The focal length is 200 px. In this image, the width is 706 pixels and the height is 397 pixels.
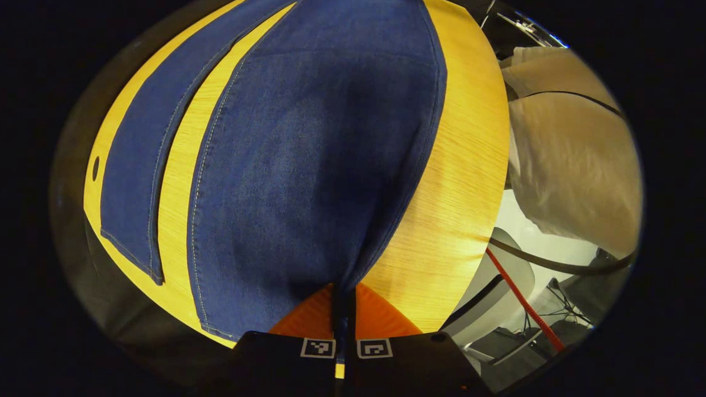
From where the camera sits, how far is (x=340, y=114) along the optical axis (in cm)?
14.7

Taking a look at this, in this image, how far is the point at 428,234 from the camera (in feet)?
0.51

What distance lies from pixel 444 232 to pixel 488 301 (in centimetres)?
25.4

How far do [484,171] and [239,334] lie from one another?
0.33 metres

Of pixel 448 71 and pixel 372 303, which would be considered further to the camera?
pixel 448 71

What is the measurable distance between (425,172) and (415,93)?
0.08 meters

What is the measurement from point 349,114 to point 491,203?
155mm

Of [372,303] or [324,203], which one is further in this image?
[324,203]

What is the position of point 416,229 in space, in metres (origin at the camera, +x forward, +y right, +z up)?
(0.155, 0.052, -0.028)

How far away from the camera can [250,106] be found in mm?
148

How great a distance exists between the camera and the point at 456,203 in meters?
0.15

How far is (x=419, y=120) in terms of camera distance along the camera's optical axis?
0.14 meters

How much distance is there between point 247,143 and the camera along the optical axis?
0.491ft

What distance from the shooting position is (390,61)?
0.14 metres

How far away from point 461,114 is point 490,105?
5.0cm

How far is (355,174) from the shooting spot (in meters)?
0.15

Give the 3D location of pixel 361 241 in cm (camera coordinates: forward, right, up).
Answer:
(14.9, 0.6, -3.7)

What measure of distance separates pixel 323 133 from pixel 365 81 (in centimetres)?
6.6

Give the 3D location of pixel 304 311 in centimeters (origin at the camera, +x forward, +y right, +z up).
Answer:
(9.6, -2.8, -7.4)

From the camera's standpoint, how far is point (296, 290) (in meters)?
0.15
